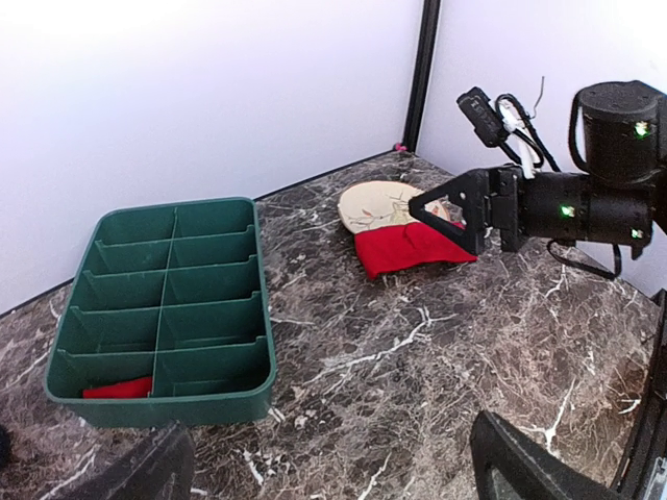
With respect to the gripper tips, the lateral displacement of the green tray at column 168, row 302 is 19 cm left.
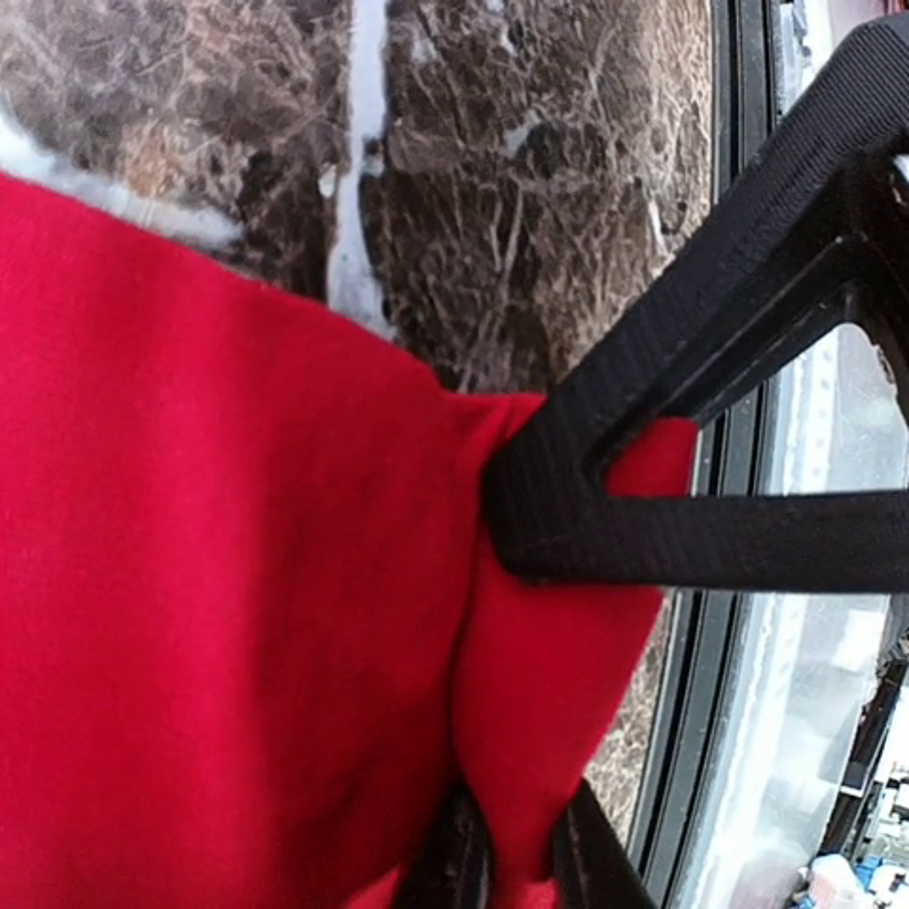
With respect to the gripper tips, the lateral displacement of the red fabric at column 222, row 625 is 3 cm left.
